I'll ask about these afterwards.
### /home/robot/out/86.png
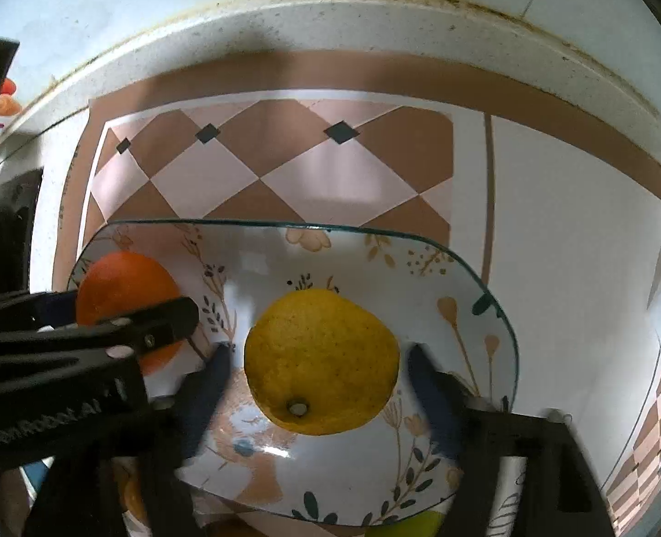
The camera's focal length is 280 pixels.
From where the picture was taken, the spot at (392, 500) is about 0.113 meters away.
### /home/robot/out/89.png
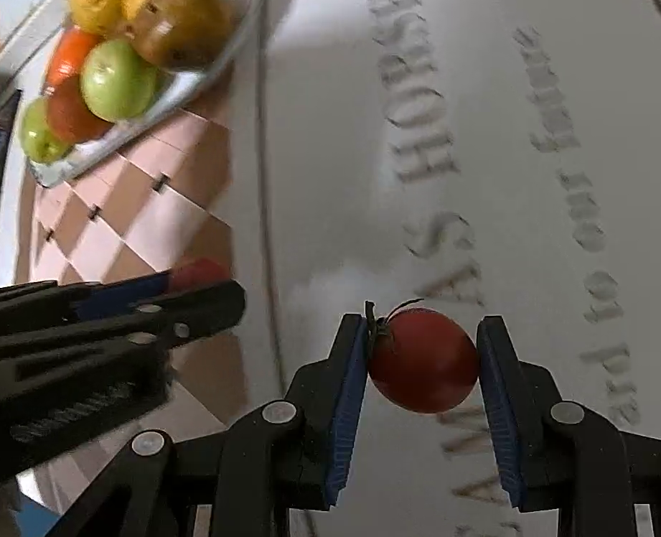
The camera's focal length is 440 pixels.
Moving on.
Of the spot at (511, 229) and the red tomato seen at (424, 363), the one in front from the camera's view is the red tomato seen at (424, 363).
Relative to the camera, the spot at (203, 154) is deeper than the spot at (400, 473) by 0.078 meters.
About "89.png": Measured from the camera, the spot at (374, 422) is 0.192 meters away.
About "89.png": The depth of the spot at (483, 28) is 0.189 meters.
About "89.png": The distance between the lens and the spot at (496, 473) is 0.165 meters.
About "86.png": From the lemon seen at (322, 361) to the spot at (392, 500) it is 0.113 meters.
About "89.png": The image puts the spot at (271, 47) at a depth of 0.250 meters.
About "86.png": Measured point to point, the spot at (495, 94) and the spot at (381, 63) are 0.073 meters apart.
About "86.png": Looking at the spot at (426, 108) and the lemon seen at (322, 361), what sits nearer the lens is the lemon seen at (322, 361).
